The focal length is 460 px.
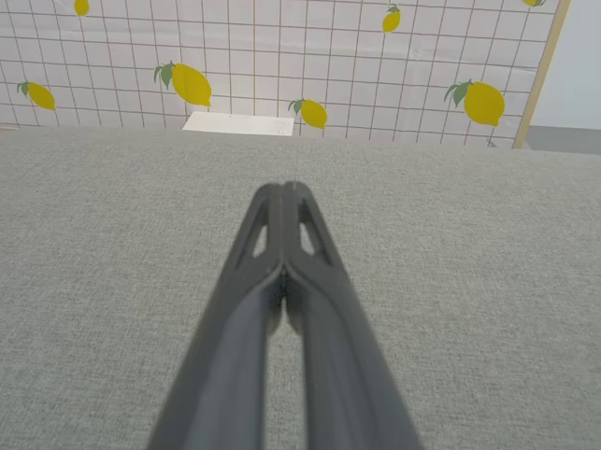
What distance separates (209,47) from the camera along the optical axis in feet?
2.776

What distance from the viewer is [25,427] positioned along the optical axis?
19.8 centimetres

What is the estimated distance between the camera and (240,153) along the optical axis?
39.3 cm

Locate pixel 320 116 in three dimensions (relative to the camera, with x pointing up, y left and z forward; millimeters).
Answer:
(229, -40, 935)

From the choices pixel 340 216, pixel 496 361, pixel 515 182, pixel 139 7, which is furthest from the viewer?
pixel 139 7

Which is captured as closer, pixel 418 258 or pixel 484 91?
pixel 418 258

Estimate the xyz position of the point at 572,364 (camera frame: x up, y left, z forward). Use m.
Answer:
(-0.067, -0.131, 0.237)

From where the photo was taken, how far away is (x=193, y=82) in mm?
894

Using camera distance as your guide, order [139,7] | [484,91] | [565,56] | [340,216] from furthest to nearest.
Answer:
[565,56], [484,91], [139,7], [340,216]

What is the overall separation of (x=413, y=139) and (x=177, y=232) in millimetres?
757

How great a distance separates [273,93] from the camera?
2.969 ft

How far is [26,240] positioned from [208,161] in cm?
15.1

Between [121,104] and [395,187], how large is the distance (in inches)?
30.43

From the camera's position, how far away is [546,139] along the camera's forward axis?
1131mm

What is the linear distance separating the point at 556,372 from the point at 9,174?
39.9 cm

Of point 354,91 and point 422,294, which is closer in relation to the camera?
point 422,294

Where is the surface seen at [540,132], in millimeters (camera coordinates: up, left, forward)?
(228, -581, 1120)

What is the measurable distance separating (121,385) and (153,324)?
1.39 inches

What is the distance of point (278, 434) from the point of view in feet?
0.663

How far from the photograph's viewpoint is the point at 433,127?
3.093ft

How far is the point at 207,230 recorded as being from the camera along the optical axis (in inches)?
11.84

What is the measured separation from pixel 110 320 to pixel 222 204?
114 millimetres

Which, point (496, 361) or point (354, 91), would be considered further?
point (354, 91)
